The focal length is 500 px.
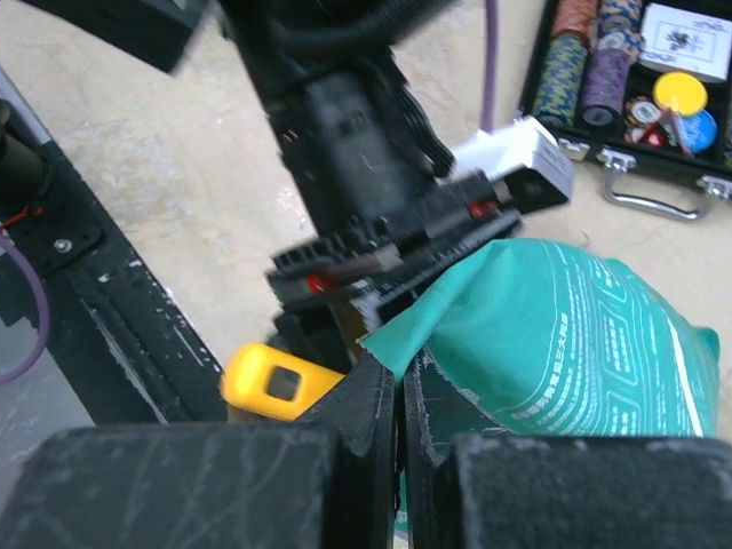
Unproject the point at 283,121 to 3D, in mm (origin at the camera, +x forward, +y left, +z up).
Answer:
(199, 32, 60)

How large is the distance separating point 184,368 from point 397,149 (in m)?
0.341

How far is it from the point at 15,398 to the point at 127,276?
0.460 ft

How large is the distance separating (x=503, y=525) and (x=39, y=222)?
57.3cm

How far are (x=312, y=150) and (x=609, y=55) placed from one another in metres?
0.409

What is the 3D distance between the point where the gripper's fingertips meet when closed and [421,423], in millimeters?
66

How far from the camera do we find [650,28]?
489mm

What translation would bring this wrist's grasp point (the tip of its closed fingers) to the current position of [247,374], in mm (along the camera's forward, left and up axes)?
(27, 50, -6)

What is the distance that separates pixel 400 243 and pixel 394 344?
0.226 feet

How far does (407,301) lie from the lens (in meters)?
0.189

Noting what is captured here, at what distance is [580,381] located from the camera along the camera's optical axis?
0.150 m

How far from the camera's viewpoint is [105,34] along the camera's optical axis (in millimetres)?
178

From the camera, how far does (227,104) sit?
53.2cm

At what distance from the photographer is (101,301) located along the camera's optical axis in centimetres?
48.0

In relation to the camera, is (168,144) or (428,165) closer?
(428,165)

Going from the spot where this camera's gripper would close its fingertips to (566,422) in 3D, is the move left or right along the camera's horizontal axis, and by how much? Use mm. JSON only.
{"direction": "right", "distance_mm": 53}

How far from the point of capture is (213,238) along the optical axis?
1.619 ft

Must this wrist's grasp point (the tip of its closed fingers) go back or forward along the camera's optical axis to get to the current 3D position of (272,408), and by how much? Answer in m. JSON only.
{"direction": "forward", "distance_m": 0.028}

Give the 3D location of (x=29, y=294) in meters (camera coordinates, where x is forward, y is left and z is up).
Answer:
(0.484, 0.313, -0.019)

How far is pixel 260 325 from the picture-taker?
466 millimetres

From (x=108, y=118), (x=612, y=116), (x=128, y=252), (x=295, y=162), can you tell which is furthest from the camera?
(x=108, y=118)

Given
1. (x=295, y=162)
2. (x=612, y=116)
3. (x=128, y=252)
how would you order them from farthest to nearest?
(x=128, y=252) → (x=612, y=116) → (x=295, y=162)

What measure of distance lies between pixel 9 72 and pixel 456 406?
66.4 centimetres

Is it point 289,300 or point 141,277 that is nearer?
point 289,300

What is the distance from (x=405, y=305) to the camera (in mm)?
188

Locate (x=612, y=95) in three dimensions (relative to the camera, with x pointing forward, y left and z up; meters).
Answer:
(0.454, -0.234, 0.170)
